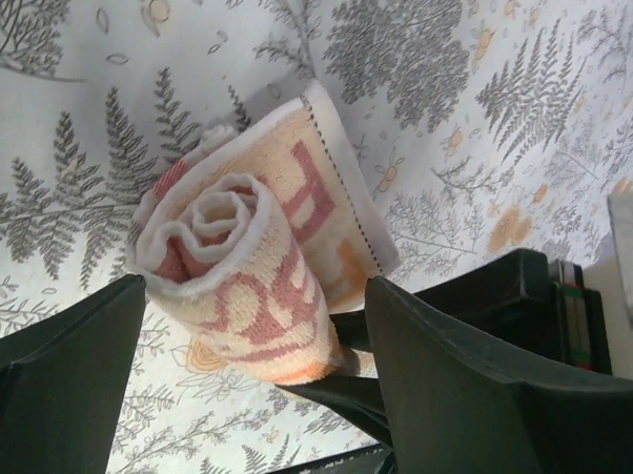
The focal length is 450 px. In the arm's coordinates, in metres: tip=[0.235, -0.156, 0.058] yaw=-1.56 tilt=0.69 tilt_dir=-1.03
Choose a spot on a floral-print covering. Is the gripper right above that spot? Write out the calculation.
Floral-print covering: at (22, 85)
Spot straight below the gripper: (245, 277)
Offset right in the picture: about -0.045 m
Offset up in the picture: about 0.059 m
Picture right, in the arm's axes = (cos(yaw), sin(yaw)) = (cos(-1.56), sin(-1.56)) = (0.011, -1.000)
Picture up, in the arm's axes = (-sin(yaw), cos(yaw)) = (1.000, 0.011)
Move = offset right * picture right + offset up * picture up = -0.045 * (0.011, -1.000) + 0.059 * (1.000, 0.011) = (0.059, 0.046) m
Goal = tip + move = (0.235, -0.156) + (0.059, 0.046) = (0.294, -0.110) m
Length of the move = sqrt(0.059^2 + 0.046^2) = 0.075 m
Lined up (within 0.02 m)? 0.075 >= 0.02, so no
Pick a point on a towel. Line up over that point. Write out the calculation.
Towel: at (261, 245)
Spot straight below the gripper: (245, 277)
Offset right in the picture: about 0.008 m
Offset up in the picture: about 0.008 m
Picture right, in the arm's axes = (cos(yaw), sin(yaw)) = (cos(-1.56), sin(-1.56)) = (0.011, -1.000)
Picture up, in the arm's axes = (-sin(yaw), cos(yaw)) = (1.000, 0.011)
Move = offset right * picture right + offset up * picture up = 0.008 * (0.011, -1.000) + 0.008 * (1.000, 0.011) = (0.008, -0.008) m
Goal = tip + move = (0.235, -0.156) + (0.008, -0.008) = (0.243, -0.164) m
Length of the move = sqrt(0.008^2 + (-0.008)^2) = 0.011 m
Already lined up (within 0.02 m)? 0.011 < 0.02, so yes
